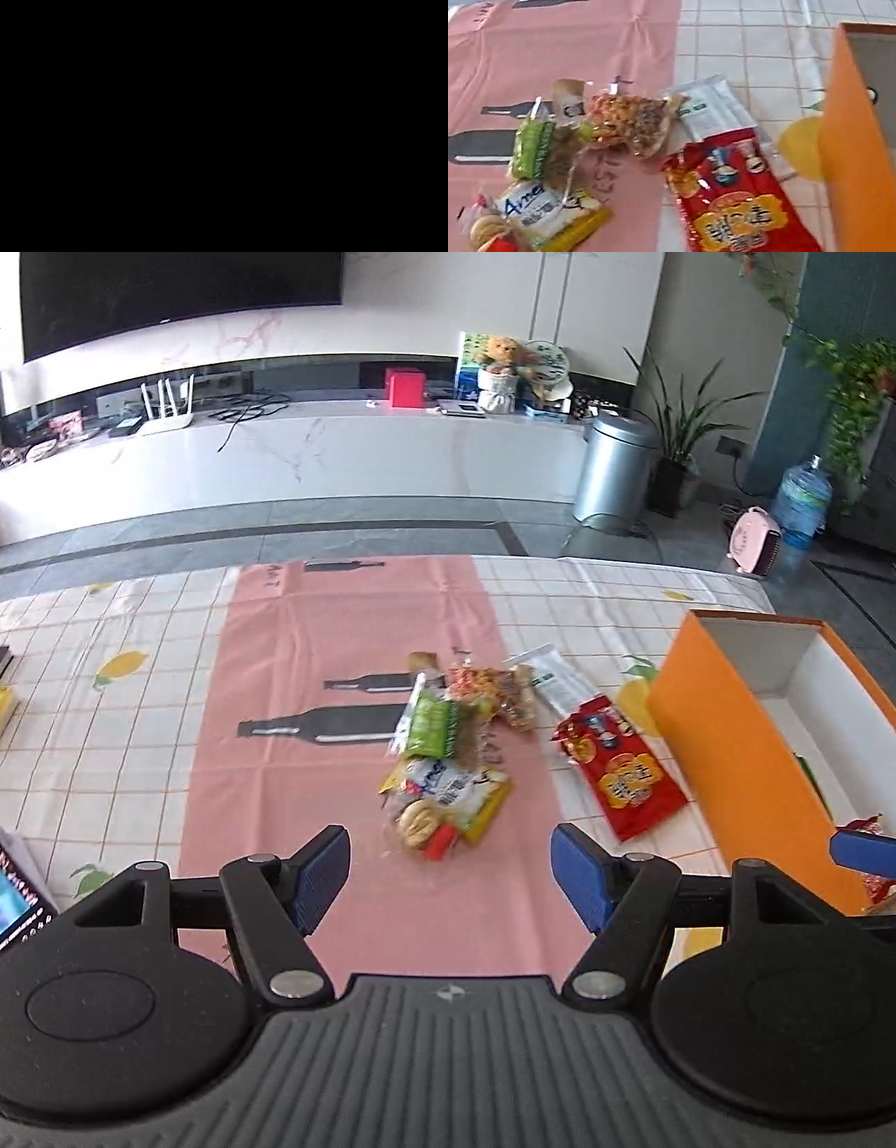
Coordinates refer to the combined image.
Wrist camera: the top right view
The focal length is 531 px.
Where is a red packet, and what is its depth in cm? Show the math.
Position in the image: (744, 221)
Edges: (684, 225), (785, 191)
Apparent size = √((785 − 684)² + (225 − 191)²) = 107 px
Actual size ≈ 7.8 cm
Distance from the camera = focal length × actual size ÷ apparent size = 531 × 7.8 ÷ 107 = 38.7 cm
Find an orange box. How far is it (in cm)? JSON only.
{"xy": [875, 196], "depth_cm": 28.5}
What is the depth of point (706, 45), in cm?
54.3
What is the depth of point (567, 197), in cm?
39.1
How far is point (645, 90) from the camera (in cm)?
49.9
